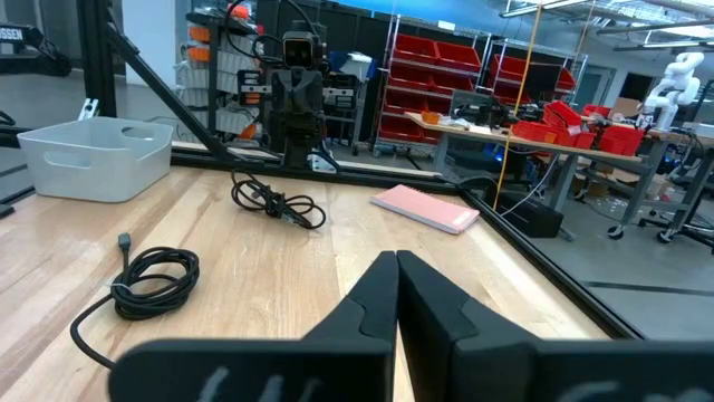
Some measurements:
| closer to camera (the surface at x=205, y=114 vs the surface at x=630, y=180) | the surface at x=205, y=114 |
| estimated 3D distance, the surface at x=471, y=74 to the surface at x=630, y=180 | 2.1 metres |
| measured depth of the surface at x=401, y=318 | 0.1 metres |
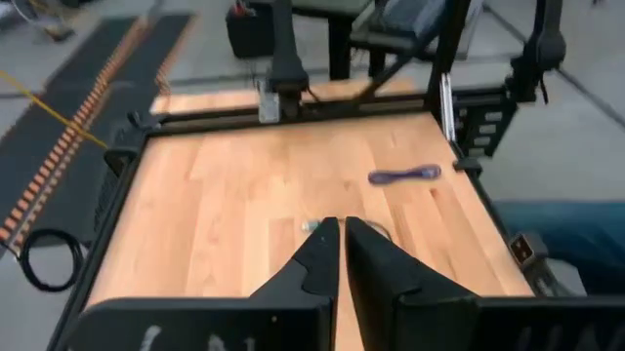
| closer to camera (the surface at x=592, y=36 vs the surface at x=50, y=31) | the surface at x=592, y=36 |
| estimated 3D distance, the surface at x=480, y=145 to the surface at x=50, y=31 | 4.2 metres |
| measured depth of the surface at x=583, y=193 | 1.6 metres |
